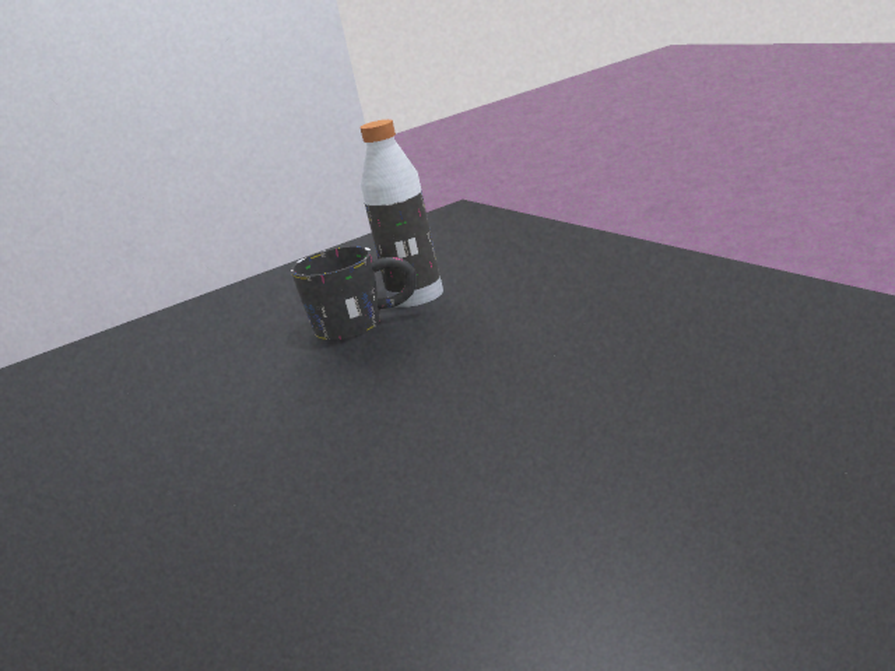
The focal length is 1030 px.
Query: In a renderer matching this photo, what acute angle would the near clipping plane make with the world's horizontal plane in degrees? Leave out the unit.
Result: 68
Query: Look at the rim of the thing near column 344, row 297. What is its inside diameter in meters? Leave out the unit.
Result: 0.069
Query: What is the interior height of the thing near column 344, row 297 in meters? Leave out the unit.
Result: 0.059
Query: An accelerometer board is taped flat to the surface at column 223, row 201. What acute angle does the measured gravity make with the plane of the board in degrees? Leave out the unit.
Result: 0
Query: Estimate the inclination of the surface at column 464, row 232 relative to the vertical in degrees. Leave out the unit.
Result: 90
